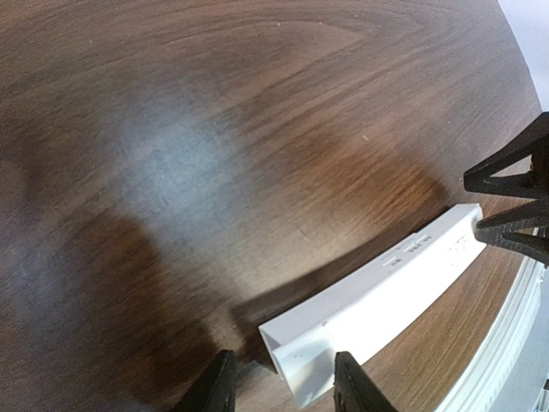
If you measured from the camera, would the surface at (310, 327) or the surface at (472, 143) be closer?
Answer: The surface at (310, 327), it seems.
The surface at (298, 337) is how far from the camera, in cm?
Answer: Around 9.2 centimetres.
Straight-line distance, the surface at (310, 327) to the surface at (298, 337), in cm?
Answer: Roughly 0.6 centimetres.
